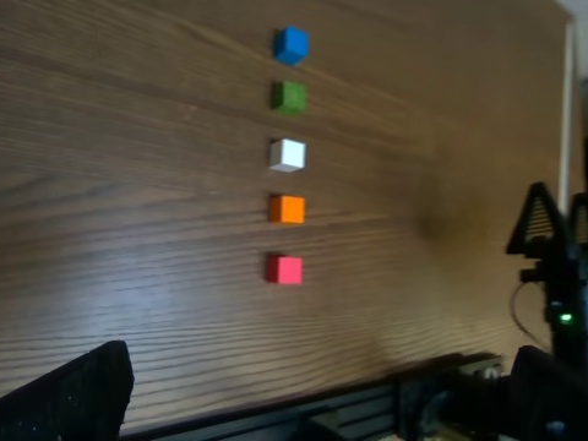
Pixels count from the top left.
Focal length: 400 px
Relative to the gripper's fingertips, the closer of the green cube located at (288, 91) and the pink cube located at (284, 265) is the pink cube.
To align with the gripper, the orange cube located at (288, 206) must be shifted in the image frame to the right.
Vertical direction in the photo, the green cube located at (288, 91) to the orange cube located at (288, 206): down.
